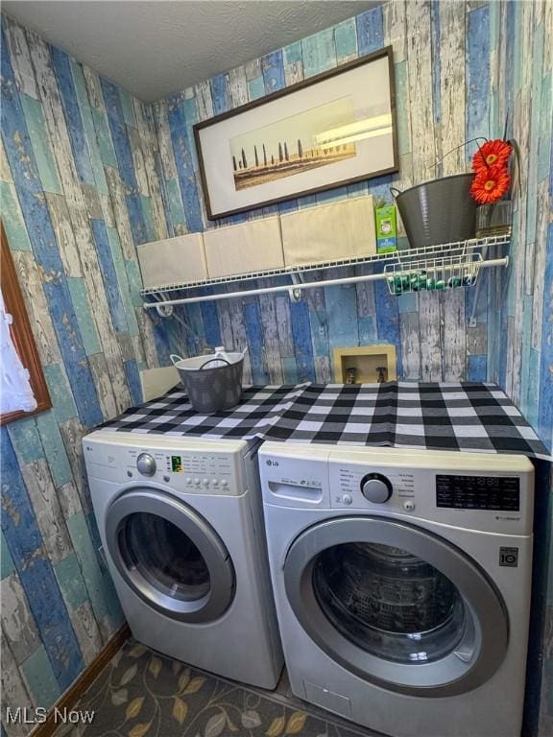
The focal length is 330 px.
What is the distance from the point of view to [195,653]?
1.25m

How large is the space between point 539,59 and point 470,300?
72cm

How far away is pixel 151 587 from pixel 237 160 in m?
1.83

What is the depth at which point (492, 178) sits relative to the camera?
3.18 feet

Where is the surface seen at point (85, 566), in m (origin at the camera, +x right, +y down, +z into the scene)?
(-0.76, 0.79, 1.31)

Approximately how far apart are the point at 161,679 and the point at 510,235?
204cm

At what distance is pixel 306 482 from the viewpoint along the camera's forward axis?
0.91 m

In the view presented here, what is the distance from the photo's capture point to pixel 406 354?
1.43m

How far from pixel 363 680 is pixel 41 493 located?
121 centimetres

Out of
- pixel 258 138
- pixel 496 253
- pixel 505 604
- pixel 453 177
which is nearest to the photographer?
pixel 505 604

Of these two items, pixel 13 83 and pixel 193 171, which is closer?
pixel 13 83

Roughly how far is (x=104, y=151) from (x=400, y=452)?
1693 millimetres

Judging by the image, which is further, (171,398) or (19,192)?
(171,398)

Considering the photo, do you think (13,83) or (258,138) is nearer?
(13,83)

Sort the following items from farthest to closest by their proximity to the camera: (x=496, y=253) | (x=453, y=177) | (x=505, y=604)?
(x=496, y=253) > (x=453, y=177) > (x=505, y=604)

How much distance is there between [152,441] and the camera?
3.66 feet

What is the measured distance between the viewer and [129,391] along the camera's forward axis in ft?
5.02

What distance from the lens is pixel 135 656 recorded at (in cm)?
138

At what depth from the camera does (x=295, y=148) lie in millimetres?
1399

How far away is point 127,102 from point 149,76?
170 mm

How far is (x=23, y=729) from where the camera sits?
1075 mm

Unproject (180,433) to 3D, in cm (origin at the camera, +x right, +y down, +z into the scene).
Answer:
(-34, 23, 117)

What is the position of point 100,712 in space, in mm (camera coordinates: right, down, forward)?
(-643, 1257, 1201)
